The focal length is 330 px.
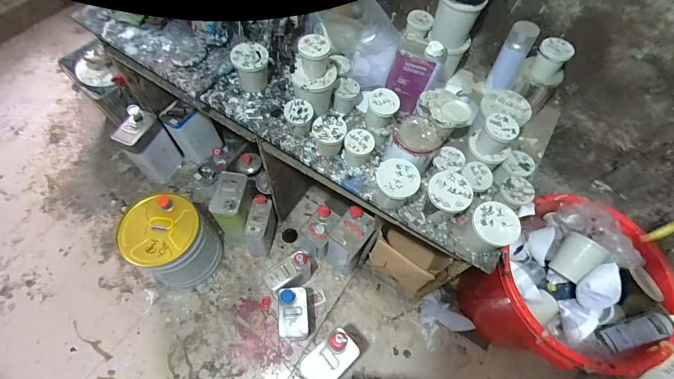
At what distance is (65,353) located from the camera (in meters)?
1.18

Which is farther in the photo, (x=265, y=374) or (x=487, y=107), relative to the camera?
(x=265, y=374)

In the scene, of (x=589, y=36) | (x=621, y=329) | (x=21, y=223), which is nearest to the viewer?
(x=589, y=36)

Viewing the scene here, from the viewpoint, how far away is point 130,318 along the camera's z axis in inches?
47.87

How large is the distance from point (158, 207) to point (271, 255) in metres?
0.48

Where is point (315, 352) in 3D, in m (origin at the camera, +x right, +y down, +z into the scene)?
(-0.061, 0.465, 0.940)

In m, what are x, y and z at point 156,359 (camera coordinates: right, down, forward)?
(-0.650, 0.611, 1.187)

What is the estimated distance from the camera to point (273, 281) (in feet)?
3.76

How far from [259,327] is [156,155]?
0.79 m

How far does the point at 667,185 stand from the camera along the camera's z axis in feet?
2.89

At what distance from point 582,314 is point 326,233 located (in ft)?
2.62

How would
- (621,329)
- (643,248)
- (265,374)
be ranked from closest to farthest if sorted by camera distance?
(621,329)
(643,248)
(265,374)

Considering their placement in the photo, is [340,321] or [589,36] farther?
[340,321]

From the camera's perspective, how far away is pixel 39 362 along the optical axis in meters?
1.15

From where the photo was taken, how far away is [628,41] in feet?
2.36

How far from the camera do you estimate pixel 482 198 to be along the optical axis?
0.79 m

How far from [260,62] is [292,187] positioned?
647mm

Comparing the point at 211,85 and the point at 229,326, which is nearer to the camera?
the point at 211,85

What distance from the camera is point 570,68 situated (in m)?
0.82

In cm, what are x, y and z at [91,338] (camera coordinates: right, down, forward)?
(-88.5, 53.8, 118.9)

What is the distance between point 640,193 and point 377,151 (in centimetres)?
77.5

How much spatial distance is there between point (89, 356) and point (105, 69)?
41.45 inches

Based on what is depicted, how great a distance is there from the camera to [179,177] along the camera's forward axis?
1.46m
